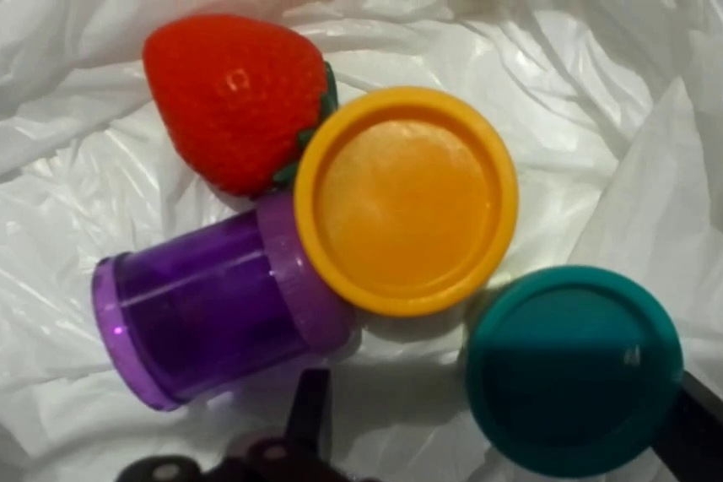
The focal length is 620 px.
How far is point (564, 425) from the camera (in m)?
0.153
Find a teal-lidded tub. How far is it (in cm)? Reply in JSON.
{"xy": [574, 370], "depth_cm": 15.1}
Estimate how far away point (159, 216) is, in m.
0.191
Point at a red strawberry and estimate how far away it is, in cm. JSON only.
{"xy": [235, 101], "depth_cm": 15.1}
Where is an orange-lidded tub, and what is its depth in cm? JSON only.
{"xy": [406, 201], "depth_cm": 14.5}
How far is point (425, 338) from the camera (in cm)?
19.6
